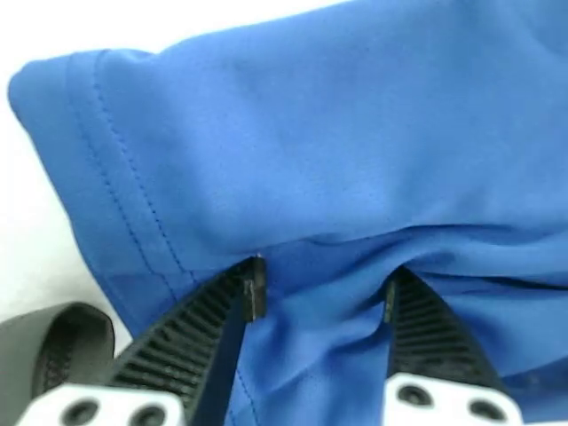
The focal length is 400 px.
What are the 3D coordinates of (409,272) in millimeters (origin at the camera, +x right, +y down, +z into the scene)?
(36, 17, 113)

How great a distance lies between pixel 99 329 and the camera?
0.417ft

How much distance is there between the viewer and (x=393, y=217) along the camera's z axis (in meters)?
0.109

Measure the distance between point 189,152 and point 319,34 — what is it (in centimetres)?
4.3

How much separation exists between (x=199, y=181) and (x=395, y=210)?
2.07 inches

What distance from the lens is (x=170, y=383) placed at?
3.15 inches

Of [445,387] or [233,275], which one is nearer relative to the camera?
[445,387]

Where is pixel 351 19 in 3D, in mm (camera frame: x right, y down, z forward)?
(16, -46, 95)

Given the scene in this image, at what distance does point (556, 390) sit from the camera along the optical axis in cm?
13.2

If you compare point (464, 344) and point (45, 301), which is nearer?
point (464, 344)

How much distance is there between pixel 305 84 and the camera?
10.0 cm

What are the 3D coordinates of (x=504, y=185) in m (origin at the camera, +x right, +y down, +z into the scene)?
(0.060, -0.008, 0.109)

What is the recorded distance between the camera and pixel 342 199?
4.16 inches

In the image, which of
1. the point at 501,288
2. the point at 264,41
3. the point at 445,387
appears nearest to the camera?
the point at 445,387

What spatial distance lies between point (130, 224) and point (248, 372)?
0.198 ft

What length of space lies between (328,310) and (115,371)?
0.063 metres

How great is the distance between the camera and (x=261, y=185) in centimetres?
10.4

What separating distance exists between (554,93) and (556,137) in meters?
0.012

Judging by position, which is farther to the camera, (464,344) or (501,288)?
(501,288)

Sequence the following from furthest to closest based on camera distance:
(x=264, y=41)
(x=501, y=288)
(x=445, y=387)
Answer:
(x=501, y=288), (x=264, y=41), (x=445, y=387)

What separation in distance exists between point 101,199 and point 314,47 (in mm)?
66

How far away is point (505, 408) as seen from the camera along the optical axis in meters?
0.070

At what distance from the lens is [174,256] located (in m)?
0.110
